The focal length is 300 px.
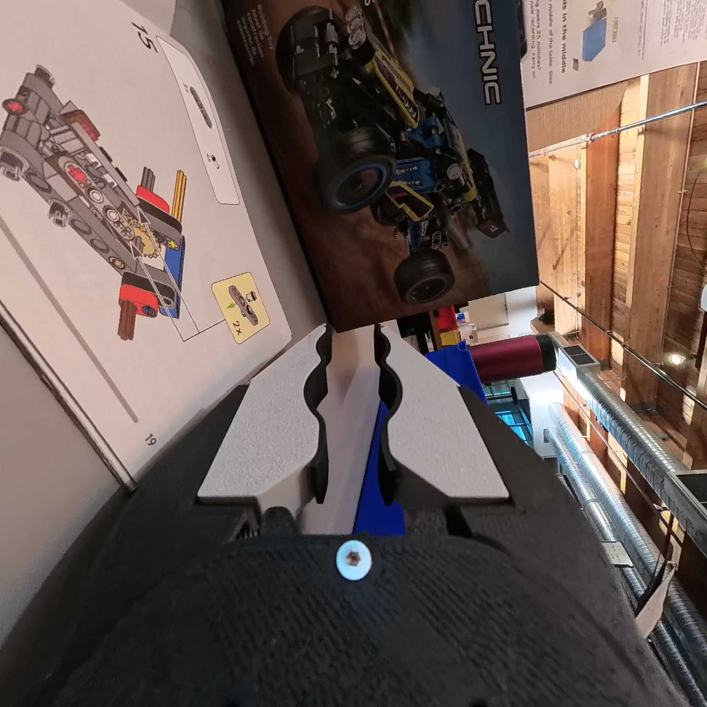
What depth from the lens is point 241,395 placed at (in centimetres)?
8.9

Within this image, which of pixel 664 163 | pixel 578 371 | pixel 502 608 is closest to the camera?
pixel 502 608

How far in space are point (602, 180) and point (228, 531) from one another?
19.710 feet

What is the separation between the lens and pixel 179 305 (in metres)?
0.10

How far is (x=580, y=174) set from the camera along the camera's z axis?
188.95 inches

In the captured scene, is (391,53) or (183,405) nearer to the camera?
(183,405)

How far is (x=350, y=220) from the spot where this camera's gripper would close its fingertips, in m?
0.08

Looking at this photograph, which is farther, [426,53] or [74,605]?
[426,53]

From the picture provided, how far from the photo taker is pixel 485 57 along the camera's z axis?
147mm

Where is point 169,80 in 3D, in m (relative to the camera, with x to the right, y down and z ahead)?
(-0.067, -0.099, 0.107)

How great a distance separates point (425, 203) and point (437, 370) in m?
0.12

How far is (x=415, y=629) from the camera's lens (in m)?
0.04

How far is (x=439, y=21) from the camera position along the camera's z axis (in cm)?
14.4

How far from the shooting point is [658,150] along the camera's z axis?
3066 mm

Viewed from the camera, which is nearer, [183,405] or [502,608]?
[502,608]

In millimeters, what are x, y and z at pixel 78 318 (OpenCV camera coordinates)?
(-65, -8, 71)

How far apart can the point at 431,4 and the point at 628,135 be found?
560.4 cm

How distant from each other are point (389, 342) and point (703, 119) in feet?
15.81

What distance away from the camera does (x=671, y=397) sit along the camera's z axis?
3.84m

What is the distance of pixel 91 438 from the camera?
0.225 ft

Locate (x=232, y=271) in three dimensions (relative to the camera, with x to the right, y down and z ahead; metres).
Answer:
(-0.052, -0.035, 0.127)

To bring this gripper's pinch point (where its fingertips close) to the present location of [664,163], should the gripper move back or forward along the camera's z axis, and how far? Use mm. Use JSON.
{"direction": "forward", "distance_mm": 2948}

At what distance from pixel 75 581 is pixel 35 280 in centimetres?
6.4

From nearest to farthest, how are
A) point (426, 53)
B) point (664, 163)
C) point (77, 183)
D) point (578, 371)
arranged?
point (77, 183), point (426, 53), point (664, 163), point (578, 371)

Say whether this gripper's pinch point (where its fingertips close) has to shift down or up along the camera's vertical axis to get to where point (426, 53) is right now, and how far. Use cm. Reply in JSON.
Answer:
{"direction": "up", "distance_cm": 13.7}

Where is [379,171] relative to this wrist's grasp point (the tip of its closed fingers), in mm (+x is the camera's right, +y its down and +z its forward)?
(15, -93, 22)

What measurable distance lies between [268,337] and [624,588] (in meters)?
6.23
